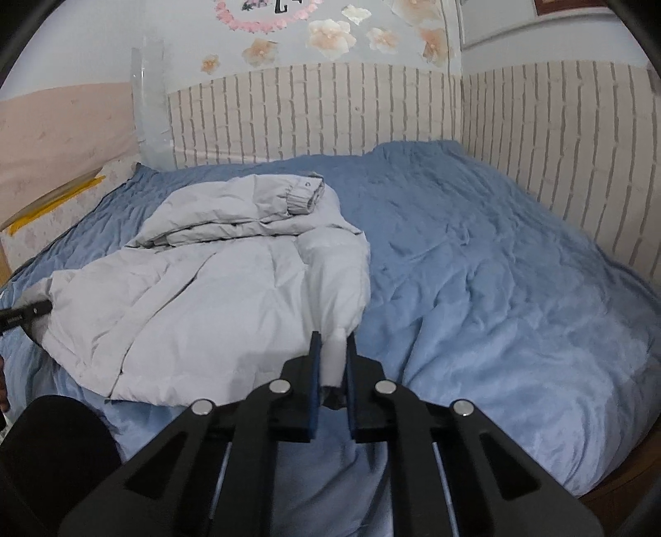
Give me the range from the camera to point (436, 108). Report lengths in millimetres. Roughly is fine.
About 1220 mm from the camera.
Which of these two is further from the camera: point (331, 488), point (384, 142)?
Point (384, 142) is further.
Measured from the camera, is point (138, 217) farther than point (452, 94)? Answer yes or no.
No.
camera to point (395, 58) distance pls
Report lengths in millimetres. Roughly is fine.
The depth is 1071 mm.
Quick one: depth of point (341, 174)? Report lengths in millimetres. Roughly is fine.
Its depth is about 1021 mm.
